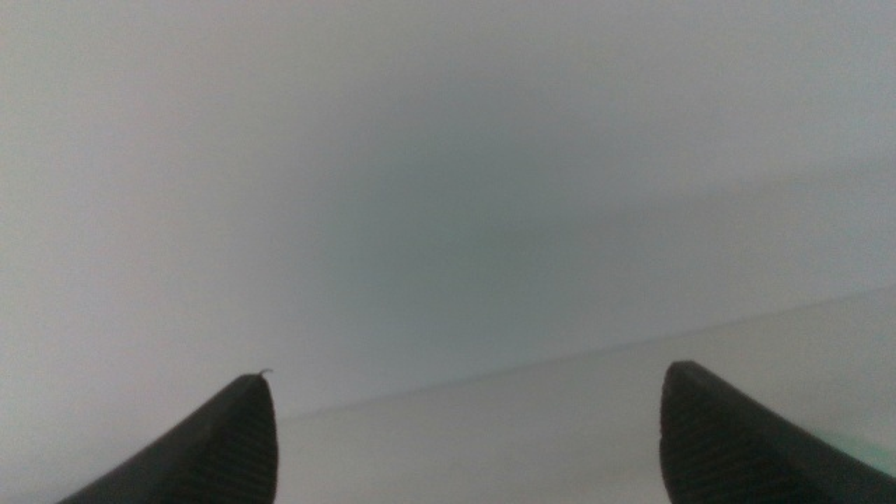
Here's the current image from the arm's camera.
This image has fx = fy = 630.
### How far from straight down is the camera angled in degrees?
64

